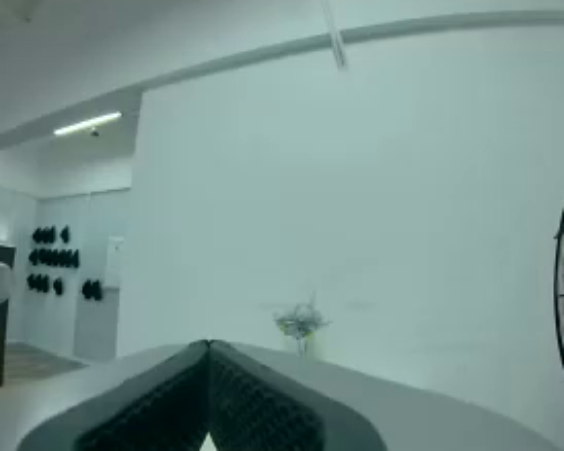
> Which is nearer to us in this shot, point column 200, row 56 or point column 373, row 279?
point column 373, row 279
> What's the distance to point column 373, row 223 from the camera position? Give it in meters.
1.14 meters
> Point column 163, row 50 or point column 462, row 190: which one is nearer the camera?
point column 462, row 190
> Out of point column 31, row 258 and point column 9, row 81, which is closer in?
point column 9, row 81
> Distance between point column 163, row 50 and point column 373, row 223 please
Give it in meters.
1.38 meters
